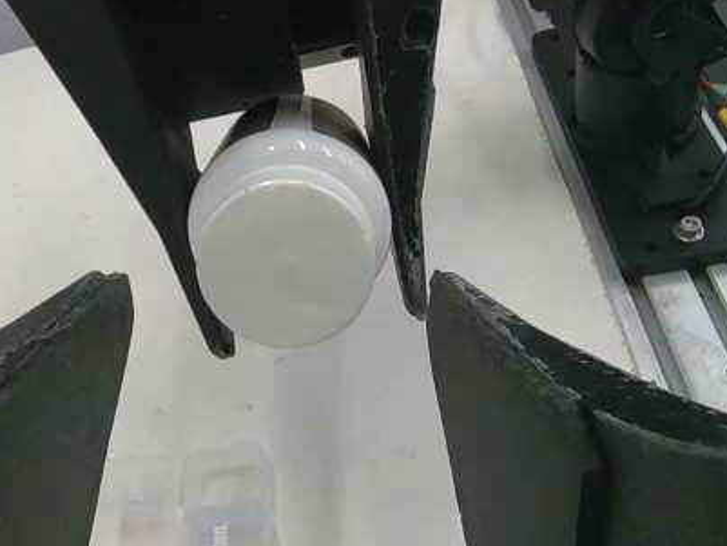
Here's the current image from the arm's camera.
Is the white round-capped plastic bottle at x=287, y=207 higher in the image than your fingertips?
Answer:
Yes
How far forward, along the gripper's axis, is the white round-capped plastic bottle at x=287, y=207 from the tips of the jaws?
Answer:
Approximately 0.5 inches
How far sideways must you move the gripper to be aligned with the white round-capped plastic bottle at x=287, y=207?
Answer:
0.1 inches right
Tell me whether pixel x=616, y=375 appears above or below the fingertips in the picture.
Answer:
Below
